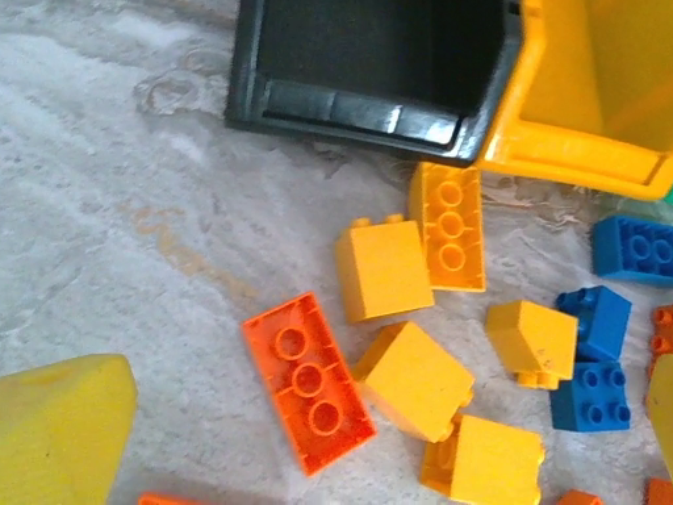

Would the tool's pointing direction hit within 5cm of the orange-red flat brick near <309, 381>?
nope
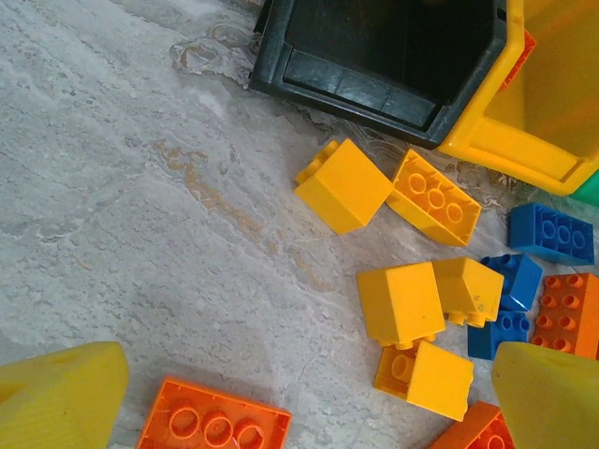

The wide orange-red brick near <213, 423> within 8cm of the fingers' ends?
nope
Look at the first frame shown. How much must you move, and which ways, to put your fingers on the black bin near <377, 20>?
0.8cm left / 3.2cm up / 24.4cm forward
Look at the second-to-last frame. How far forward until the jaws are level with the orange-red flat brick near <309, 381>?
8.8cm
